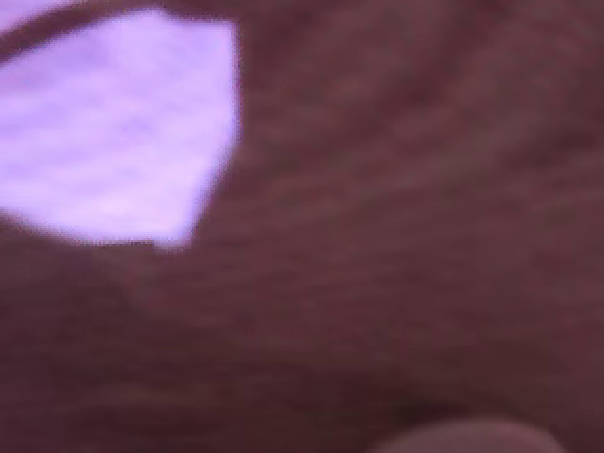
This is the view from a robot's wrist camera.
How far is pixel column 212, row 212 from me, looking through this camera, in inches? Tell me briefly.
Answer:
Pixel column 212, row 212 lies at roughly 5.5 in from the camera.
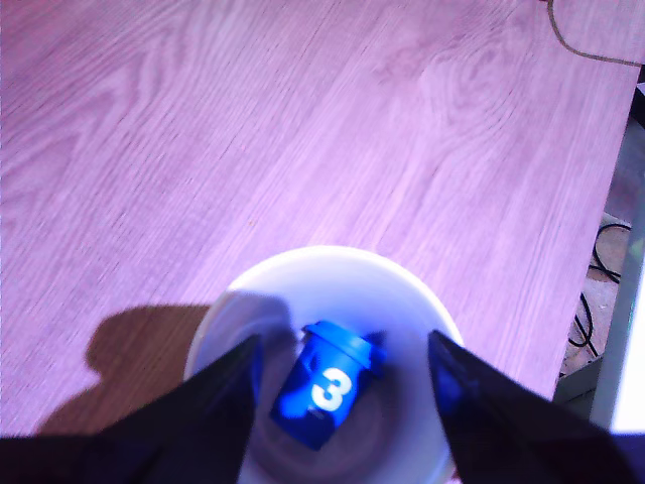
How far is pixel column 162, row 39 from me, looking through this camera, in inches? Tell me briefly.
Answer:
Pixel column 162, row 39 lies at roughly 11.3 in from the camera.
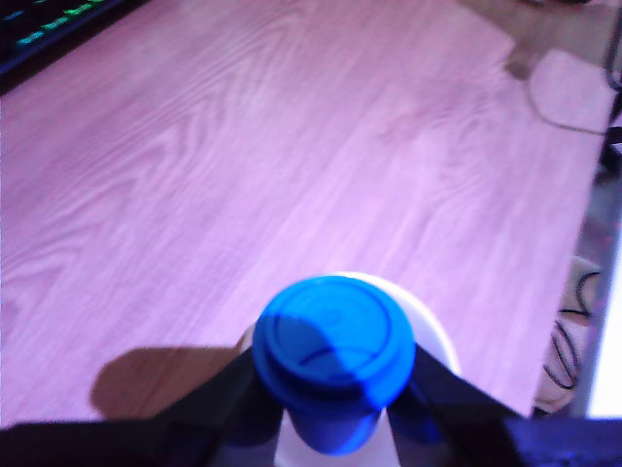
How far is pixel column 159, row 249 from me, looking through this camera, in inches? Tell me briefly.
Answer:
Pixel column 159, row 249 lies at roughly 10.6 in from the camera.
